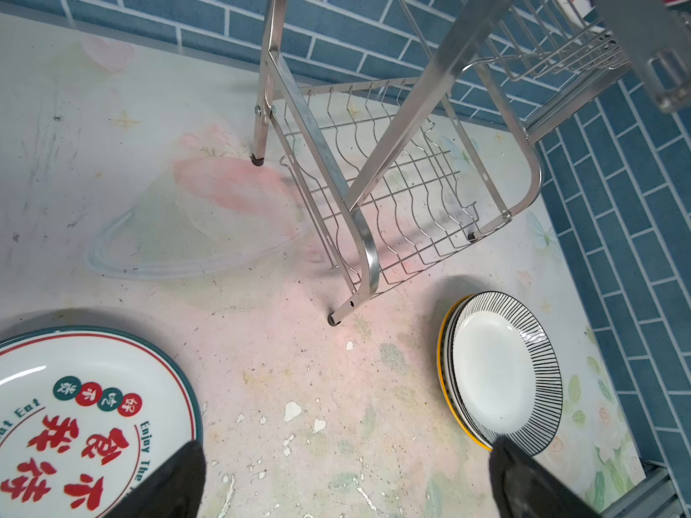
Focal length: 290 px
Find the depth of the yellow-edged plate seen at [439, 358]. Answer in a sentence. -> The yellow-edged plate seen at [439, 358] is at a depth of 36.7 centimetres.
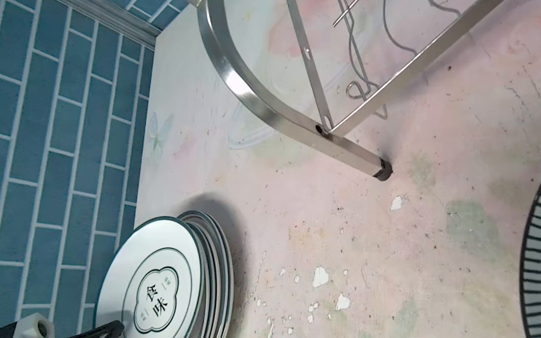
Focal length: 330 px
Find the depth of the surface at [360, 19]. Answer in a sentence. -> The surface at [360, 19] is at a depth of 34.8 centimetres.
